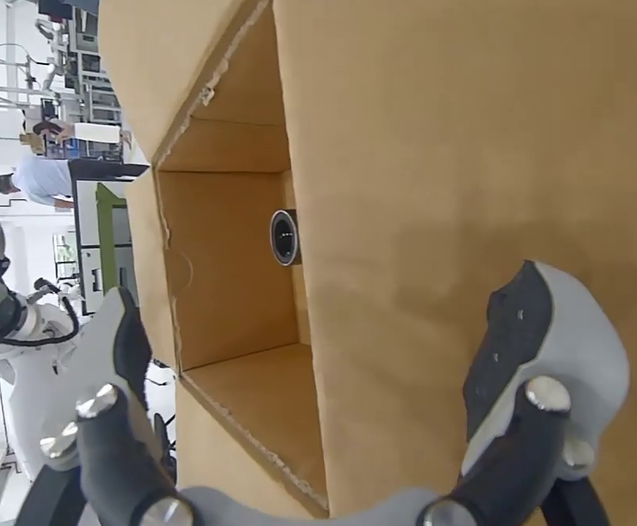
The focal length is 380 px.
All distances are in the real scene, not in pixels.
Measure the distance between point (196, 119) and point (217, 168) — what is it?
13.7 cm

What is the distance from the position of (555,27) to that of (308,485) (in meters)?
0.207

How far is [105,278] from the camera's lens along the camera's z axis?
1.828 m

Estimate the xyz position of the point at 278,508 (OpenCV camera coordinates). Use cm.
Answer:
(-2.2, 12.9, 19.3)

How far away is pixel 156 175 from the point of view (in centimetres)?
40.3

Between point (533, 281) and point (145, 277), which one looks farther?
point (145, 277)

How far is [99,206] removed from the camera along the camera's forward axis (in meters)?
1.751

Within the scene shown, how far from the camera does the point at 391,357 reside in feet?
0.464

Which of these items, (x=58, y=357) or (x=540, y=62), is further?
(x=58, y=357)

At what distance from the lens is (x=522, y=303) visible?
0.303ft

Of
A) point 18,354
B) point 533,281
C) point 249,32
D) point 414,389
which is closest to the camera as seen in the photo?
point 533,281

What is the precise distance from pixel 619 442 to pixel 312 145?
14.3 centimetres

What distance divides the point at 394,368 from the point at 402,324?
0.018 m

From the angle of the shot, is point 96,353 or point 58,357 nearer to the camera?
point 96,353

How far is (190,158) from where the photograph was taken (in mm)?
375

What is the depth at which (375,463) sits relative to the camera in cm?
14.7

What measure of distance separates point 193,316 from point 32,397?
23.3cm

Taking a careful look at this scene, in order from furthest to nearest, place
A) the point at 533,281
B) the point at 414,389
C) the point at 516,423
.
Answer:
the point at 414,389 → the point at 533,281 → the point at 516,423

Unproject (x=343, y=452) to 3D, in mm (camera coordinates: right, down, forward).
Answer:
(9, 78, 152)

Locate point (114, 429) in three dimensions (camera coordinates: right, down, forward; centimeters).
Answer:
(-4.0, 3.2, 7.2)

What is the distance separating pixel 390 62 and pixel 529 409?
11.7 cm

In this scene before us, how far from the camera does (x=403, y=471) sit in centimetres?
14.3

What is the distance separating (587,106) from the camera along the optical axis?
0.100 meters
